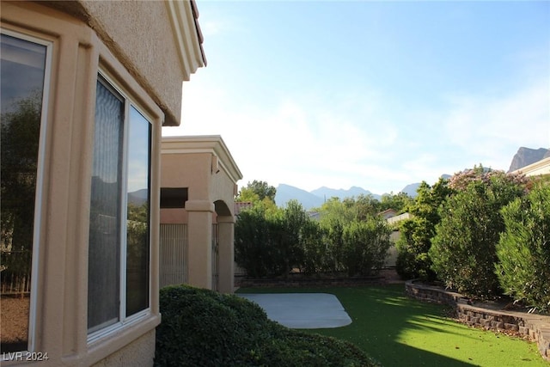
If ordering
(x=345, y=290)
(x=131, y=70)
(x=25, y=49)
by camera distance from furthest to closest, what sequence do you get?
(x=345, y=290), (x=131, y=70), (x=25, y=49)

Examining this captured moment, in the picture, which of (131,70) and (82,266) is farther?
(131,70)

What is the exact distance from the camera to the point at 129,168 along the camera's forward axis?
3469 millimetres

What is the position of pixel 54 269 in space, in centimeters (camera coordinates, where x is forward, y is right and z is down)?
(238, -130, 51)

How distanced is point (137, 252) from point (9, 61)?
72.9 inches

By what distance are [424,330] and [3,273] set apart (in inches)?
334

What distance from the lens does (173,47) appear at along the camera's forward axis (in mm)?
4645

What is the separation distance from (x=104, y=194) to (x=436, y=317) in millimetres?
9724

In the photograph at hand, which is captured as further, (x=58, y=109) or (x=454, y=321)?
(x=454, y=321)

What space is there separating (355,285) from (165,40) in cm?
1556

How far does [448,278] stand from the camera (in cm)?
1152

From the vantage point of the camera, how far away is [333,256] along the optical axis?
18.6 m

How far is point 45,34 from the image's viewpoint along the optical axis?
2484 mm

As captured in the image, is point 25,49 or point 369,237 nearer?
point 25,49

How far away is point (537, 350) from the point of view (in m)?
7.11

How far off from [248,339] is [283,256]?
45.4ft

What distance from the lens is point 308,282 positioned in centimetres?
1812

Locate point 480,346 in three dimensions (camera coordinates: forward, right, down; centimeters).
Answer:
(743, 379, 301)

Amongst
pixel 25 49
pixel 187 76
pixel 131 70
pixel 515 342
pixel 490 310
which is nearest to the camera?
pixel 25 49

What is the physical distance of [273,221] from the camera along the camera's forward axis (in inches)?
733

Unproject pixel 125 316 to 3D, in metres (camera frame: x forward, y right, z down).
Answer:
(3.25, -1.21, 1.07)

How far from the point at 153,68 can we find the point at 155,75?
0.30 ft

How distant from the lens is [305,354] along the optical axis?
4371 millimetres
